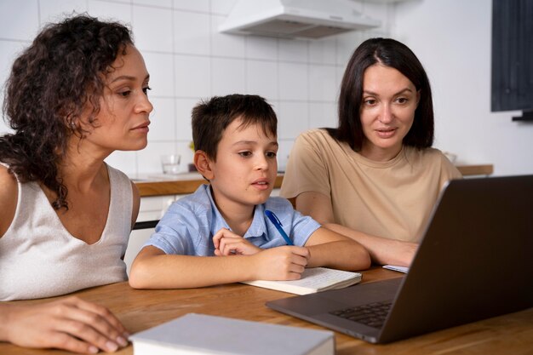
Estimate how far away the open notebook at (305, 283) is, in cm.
94.1
